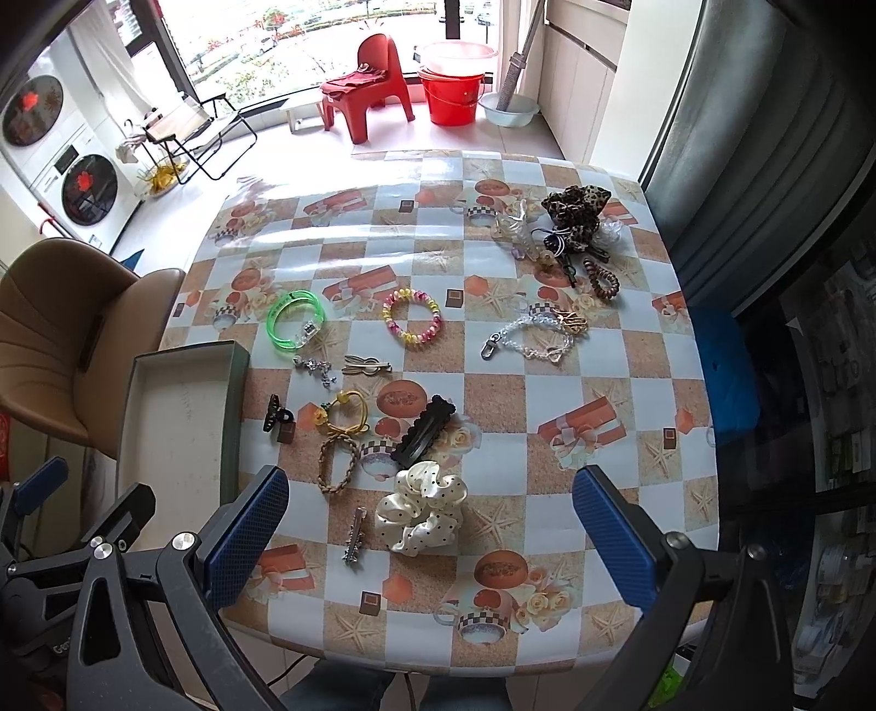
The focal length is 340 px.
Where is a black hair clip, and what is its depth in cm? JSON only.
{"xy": [439, 411], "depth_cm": 34.1}
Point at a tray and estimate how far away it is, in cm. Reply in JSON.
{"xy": [180, 433], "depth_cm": 34.7}
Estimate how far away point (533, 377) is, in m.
0.355
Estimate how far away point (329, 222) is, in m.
0.454
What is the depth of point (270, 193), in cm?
49.2
